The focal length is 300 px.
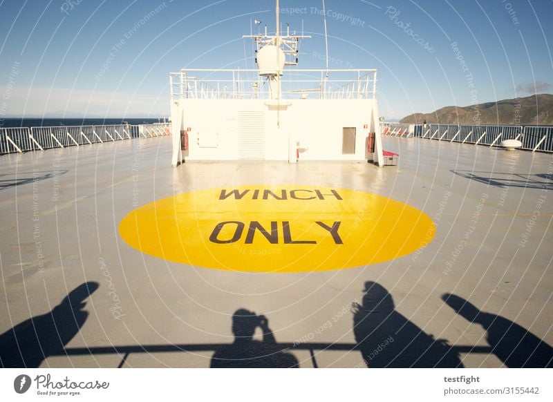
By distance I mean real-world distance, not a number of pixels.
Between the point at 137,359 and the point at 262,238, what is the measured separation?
3759 millimetres

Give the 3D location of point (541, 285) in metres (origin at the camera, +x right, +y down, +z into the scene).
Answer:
(4.10, 1.31, 4.71)

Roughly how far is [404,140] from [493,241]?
109 feet

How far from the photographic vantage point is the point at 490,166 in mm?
16609

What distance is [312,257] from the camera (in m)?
5.77

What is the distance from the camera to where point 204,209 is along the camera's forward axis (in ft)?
28.8

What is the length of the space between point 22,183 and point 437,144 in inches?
1286

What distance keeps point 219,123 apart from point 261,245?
1414 cm

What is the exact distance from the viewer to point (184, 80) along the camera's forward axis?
710 inches

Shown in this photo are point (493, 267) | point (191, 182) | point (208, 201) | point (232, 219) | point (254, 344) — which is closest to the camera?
point (254, 344)

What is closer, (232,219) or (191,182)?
(232,219)

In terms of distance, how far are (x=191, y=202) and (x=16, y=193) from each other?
6392 mm

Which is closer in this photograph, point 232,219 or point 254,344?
point 254,344

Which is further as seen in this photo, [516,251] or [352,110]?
[352,110]

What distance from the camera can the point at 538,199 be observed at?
9.94 m

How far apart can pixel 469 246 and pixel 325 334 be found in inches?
170

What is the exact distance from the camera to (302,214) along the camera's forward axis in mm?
8375

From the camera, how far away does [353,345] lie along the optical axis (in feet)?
11.3

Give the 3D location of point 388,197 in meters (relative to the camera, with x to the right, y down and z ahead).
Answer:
(3.76, -0.10, 10.16)

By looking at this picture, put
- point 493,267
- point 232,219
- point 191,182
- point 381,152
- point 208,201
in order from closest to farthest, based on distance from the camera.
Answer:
1. point 493,267
2. point 232,219
3. point 208,201
4. point 191,182
5. point 381,152

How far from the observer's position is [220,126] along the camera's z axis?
1888 centimetres

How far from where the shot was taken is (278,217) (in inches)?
318

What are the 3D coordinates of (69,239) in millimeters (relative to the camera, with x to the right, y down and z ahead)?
(-4467, 828, 6559)
